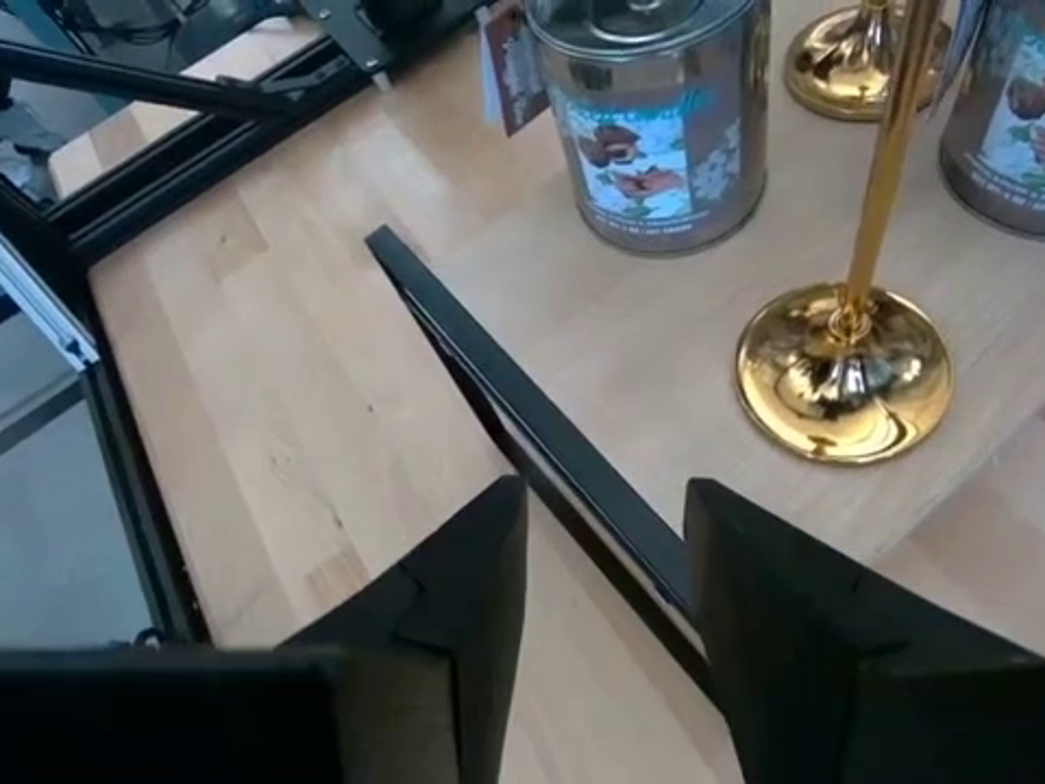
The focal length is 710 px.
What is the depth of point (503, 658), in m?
0.083
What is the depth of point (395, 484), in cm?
41.1
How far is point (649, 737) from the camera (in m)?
0.315
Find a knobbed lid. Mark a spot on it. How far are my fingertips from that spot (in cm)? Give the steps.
Where the fingertips would meet: pixel (618, 510), depth ≈ 10.9 cm
Knobbed lid: pixel (606, 33), depth ≈ 20.0 cm
Ahead = object depth - fingertip depth = 20.0 - 10.9 = 9.1 cm
Right of the fingertips ≈ 0.5 cm
Down from the fingertips ≈ -11.9 cm
Straight-line distance = sqrt(ahead^2 + right^2 + down^2) = sqrt(9.1^2 + 0.5^2 + (-11.9)^2) = 15.0 cm
